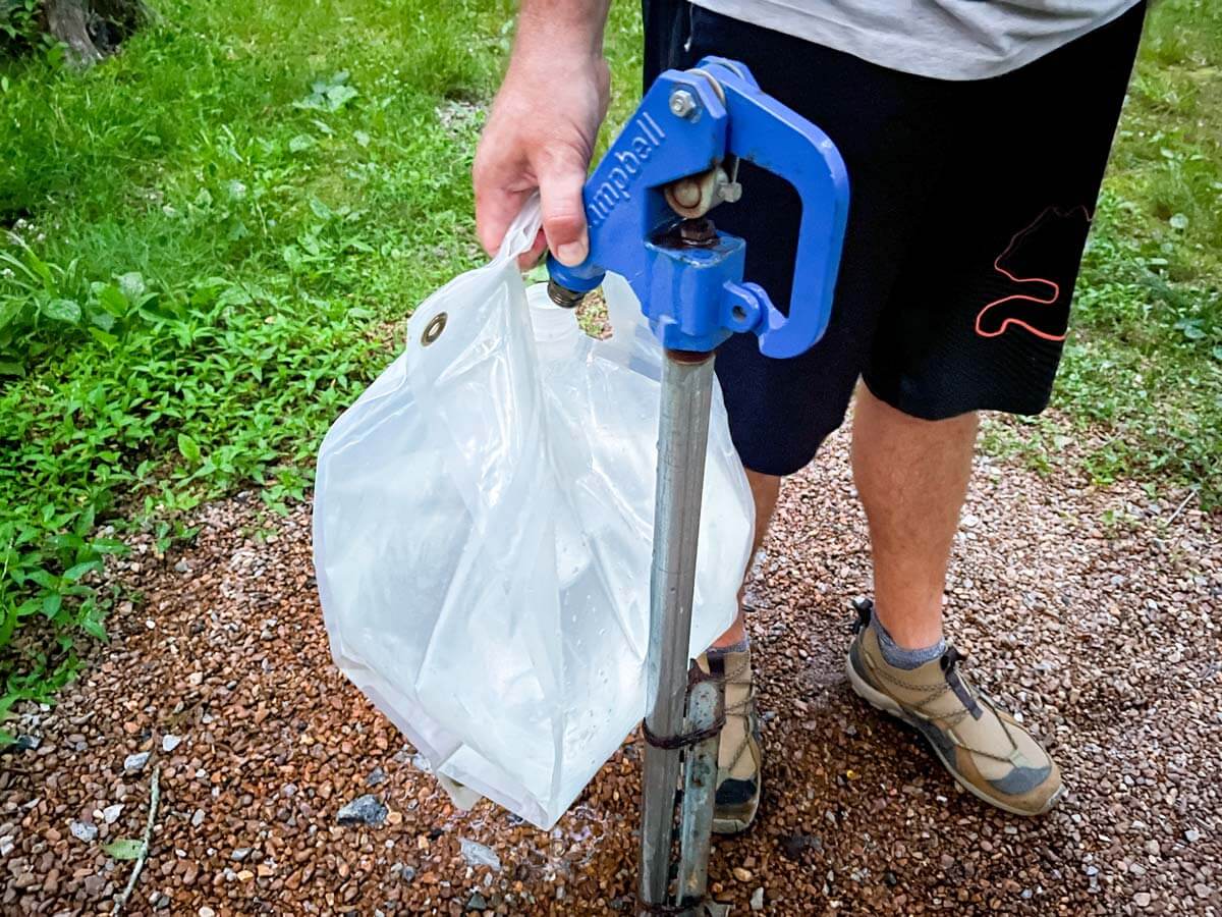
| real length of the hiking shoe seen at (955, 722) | 28 centimeters |
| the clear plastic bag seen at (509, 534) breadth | 34 centimeters |
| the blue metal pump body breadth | 20 centimeters |
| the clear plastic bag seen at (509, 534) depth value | 106 centimeters |
